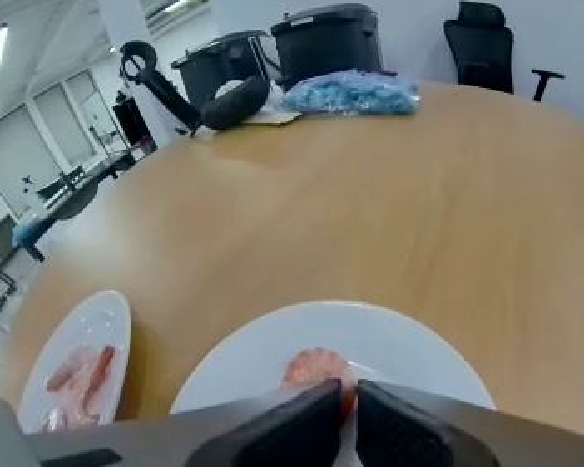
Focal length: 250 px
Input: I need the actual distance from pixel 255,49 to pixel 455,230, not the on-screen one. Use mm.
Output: 2011 mm
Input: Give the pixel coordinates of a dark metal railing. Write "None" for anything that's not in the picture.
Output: None
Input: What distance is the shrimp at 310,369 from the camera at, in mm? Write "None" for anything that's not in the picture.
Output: 110 mm
